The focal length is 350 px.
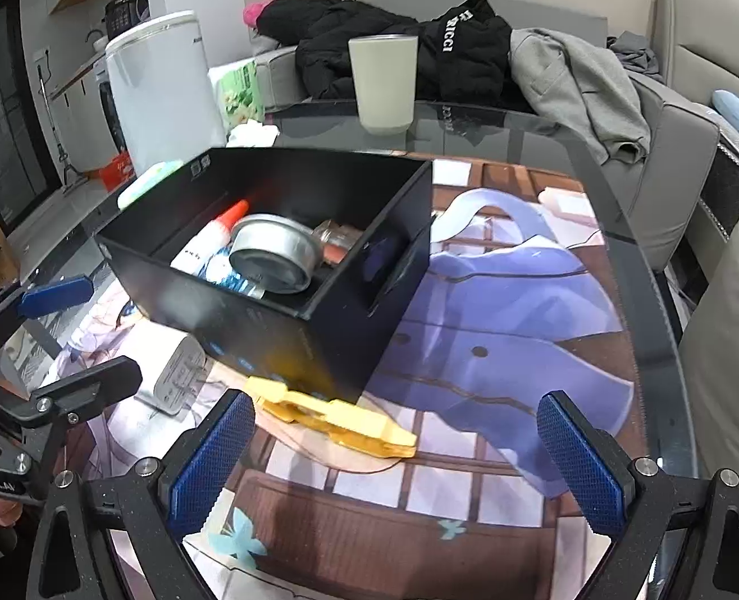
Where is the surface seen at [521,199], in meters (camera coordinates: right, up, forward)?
(0.130, 0.087, 0.268)

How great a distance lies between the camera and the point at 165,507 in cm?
5.8

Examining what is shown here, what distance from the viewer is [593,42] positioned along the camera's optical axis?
78.4cm

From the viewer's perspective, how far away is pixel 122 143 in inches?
49.93

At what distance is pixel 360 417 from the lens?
4.90 inches

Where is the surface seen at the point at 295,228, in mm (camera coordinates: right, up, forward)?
(-39, 37, 175)

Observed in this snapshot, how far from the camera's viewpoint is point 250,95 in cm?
44.3

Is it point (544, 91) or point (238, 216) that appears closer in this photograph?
point (238, 216)

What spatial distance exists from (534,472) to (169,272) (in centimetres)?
17.4

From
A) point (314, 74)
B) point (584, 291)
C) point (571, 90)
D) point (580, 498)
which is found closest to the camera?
point (580, 498)

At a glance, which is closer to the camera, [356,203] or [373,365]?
[373,365]

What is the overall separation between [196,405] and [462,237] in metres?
0.202

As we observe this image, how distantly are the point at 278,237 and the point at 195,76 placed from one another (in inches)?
13.26

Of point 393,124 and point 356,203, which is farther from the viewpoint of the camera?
point 393,124

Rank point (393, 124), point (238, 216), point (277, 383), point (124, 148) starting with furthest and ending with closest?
1. point (124, 148)
2. point (393, 124)
3. point (238, 216)
4. point (277, 383)

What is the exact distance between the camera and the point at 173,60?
283 millimetres

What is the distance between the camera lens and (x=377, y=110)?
380mm

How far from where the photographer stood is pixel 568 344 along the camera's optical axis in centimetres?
16.5

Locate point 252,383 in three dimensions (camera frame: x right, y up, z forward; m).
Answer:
(-0.051, -0.036, 0.141)

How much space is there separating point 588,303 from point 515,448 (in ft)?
0.355

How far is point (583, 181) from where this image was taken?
297 mm

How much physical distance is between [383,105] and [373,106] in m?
0.013

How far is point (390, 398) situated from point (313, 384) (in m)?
0.043
